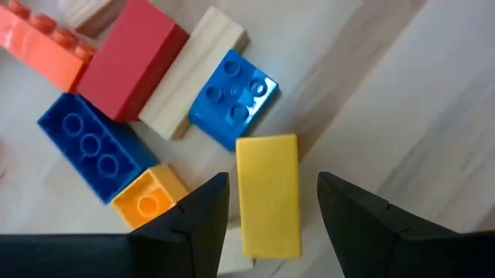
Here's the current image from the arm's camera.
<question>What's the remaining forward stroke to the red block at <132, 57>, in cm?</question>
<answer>3.9 centimeters.</answer>
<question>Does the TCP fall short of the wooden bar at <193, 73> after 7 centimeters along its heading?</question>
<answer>No.</answer>
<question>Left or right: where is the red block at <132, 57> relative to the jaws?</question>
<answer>Left.</answer>
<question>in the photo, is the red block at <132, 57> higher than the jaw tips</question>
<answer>Yes.</answer>
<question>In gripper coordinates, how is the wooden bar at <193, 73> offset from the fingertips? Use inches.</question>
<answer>Left 1.6 inches, up 1.7 inches and forward 1.8 inches.</answer>
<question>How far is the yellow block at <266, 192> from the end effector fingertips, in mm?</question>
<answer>14 millimeters.</answer>
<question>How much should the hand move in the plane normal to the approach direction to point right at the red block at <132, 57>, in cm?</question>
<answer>Left 7.1 centimeters and up 5.2 centimeters.</answer>
